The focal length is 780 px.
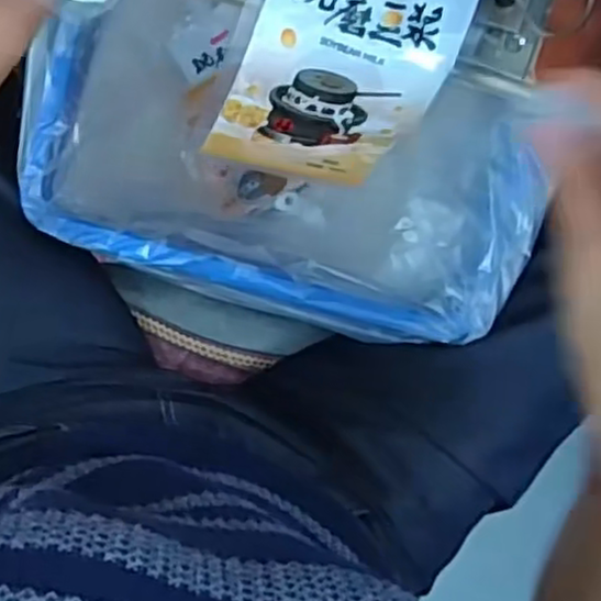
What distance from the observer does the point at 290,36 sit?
0.359 metres

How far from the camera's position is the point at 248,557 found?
0.290 m

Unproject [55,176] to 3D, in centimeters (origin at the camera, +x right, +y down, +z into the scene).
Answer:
(-18.1, -9.1, 55.2)

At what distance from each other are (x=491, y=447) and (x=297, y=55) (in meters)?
0.360

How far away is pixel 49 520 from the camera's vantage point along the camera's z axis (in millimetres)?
264

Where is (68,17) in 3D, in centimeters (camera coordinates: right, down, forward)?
(-16.8, -20.6, 53.1)

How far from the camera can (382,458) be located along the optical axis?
57.7 centimetres

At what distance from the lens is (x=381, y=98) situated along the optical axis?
15.05 inches

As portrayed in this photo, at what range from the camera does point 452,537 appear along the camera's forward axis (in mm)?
627

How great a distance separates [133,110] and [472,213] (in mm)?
314

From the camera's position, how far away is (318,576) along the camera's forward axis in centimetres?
28.7

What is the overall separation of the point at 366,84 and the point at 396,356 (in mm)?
289

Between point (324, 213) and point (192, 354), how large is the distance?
178 mm

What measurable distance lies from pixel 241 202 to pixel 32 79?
0.854 ft

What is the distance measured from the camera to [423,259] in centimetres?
60.8

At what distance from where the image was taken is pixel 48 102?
0.525 m

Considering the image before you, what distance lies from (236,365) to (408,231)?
18.0cm

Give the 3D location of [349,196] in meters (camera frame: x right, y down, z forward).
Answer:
(0.043, -0.095, 0.707)
